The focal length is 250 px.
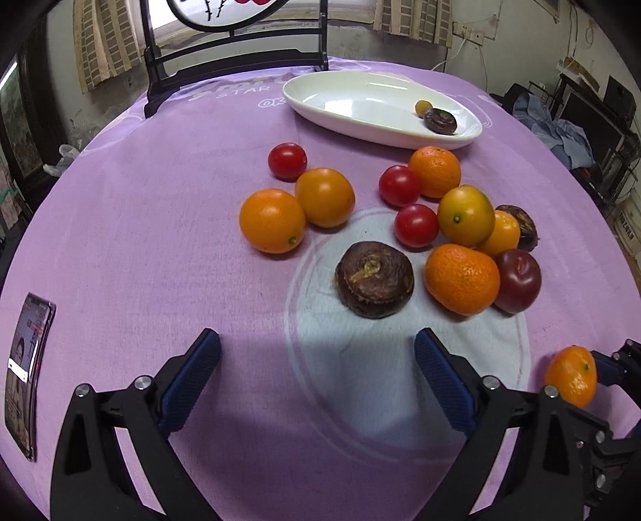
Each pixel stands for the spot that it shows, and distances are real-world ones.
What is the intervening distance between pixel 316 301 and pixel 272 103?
291 mm

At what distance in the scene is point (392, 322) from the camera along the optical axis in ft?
0.412

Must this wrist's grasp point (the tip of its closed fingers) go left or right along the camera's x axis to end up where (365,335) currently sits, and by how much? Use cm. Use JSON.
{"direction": "right", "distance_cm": 2.5}

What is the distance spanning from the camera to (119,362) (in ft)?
0.344

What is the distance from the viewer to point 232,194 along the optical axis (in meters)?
0.179

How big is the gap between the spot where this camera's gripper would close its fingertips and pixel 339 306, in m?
0.018

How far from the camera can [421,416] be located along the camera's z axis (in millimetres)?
96

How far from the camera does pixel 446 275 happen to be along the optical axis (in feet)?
0.353

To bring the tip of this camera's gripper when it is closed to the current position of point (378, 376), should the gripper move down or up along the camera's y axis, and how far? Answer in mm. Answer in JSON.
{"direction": "down", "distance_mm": 20}

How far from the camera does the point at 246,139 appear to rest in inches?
8.93

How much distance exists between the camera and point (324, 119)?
0.199 metres

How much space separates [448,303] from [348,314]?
2.08 inches

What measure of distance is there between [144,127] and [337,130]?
0.312m

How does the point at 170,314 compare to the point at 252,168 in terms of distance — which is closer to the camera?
the point at 170,314

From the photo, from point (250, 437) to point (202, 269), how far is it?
0.101 m

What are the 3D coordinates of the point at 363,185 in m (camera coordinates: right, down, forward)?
(0.037, -0.062, 0.186)

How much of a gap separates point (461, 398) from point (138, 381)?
11.2 centimetres

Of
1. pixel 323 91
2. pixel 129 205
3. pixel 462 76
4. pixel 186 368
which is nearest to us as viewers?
pixel 186 368

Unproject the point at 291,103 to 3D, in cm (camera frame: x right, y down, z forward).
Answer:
(-2.6, -16.5, 21.3)

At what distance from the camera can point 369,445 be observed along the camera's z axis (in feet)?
0.295

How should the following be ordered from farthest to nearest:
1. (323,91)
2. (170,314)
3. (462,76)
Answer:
(462,76)
(323,91)
(170,314)

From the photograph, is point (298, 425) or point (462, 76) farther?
point (462, 76)

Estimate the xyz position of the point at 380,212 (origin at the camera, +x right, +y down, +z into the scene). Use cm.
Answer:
(4.6, -3.7, 17.0)

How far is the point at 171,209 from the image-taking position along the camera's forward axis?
0.172 meters

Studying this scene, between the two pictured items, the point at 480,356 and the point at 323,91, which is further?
the point at 323,91

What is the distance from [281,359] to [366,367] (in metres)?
0.042

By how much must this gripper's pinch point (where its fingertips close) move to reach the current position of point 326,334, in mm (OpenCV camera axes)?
(5, 1, -9)
